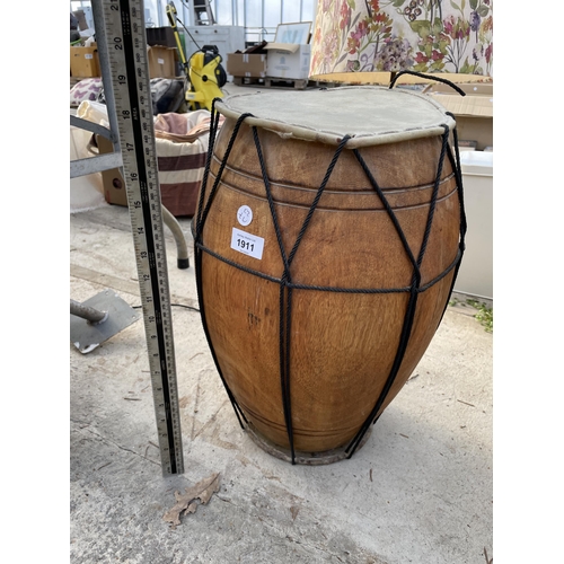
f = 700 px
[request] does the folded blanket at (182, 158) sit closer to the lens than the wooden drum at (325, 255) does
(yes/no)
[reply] no
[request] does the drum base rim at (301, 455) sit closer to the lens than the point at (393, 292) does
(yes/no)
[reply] no
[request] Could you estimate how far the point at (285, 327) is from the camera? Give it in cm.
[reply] 78.4 centimetres
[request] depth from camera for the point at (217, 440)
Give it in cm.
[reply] 98.9 centimetres
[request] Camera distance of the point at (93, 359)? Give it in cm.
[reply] 114.4 centimetres
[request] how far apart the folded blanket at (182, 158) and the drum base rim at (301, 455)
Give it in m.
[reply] 0.906 metres
